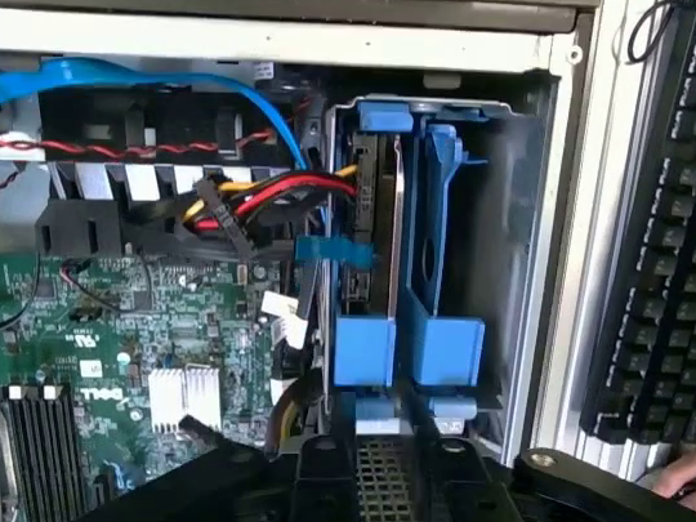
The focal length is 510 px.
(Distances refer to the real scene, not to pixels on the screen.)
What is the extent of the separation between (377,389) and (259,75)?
12.3 centimetres

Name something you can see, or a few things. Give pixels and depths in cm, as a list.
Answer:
- drive cage (516, 212): 19.8 cm
- keyboard (690, 212): 31.3 cm
- disk (380, 199): 17.8 cm

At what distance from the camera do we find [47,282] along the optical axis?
0.31 metres

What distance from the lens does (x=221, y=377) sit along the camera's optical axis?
13.13 inches

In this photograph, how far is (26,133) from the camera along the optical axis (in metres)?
0.21

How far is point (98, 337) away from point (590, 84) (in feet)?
1.17

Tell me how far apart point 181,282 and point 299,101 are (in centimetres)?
16.0

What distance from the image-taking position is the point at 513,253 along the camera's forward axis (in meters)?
0.20

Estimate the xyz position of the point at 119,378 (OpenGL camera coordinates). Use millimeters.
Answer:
(-150, -77, -328)

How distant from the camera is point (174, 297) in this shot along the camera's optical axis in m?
0.32

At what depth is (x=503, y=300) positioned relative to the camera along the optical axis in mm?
202

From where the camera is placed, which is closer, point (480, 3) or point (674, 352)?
point (480, 3)

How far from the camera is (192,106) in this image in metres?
0.21

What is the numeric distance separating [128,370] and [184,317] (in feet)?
0.17

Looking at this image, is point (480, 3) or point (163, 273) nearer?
point (480, 3)

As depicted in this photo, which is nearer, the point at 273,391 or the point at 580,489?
the point at 580,489

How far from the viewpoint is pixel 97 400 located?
1.084 ft

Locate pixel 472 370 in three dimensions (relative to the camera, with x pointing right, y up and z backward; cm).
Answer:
(4.7, -4.1, -19.1)
